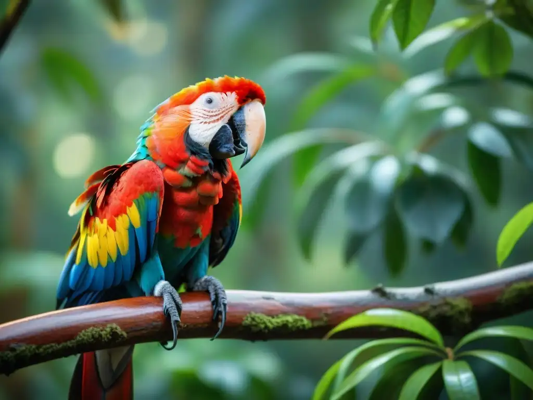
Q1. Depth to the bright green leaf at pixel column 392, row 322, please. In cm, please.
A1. It's roughly 86.3cm from the lens.

